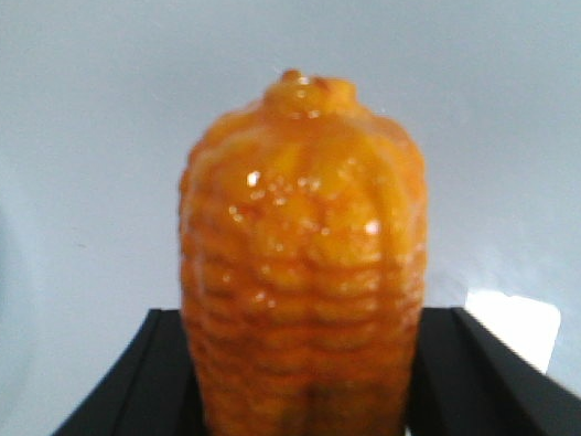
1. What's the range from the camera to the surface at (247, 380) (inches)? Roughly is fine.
About 3 in
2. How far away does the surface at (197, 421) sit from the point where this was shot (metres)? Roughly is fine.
About 0.09 m
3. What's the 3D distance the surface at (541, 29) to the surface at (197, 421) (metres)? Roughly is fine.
About 0.16 m
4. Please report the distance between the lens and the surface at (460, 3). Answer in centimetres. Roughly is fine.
About 18 cm
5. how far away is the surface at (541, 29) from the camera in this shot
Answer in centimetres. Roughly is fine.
About 17 cm
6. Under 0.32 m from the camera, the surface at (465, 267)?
Yes
